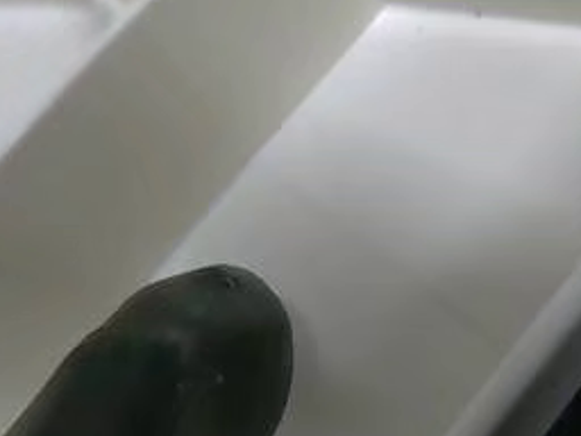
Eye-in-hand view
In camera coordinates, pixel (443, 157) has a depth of 117 mm.
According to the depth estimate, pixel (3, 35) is 142 mm from the camera.
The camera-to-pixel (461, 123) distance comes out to 118 mm.
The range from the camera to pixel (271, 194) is 121 mm.
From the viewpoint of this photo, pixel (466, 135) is 117 mm away.
